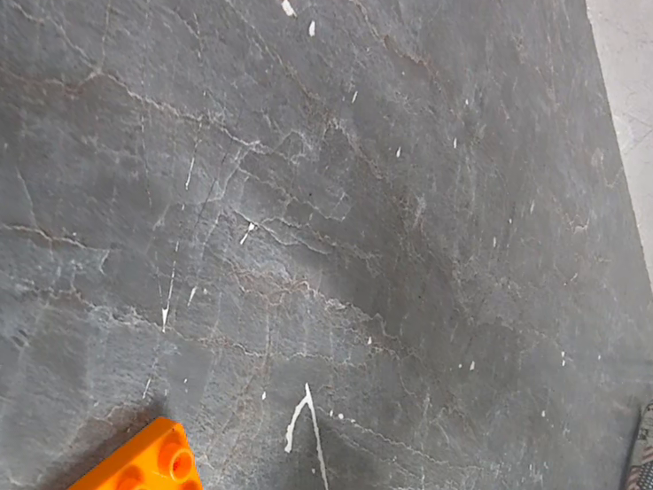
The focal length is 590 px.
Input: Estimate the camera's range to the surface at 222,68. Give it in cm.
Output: 19.0 cm
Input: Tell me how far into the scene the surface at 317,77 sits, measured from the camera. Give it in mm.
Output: 231 mm
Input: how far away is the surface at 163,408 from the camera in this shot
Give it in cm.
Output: 16.5 cm
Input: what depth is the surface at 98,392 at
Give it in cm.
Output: 14.7 cm
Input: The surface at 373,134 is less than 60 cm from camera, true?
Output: yes
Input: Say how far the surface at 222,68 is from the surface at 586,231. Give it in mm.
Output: 420 mm
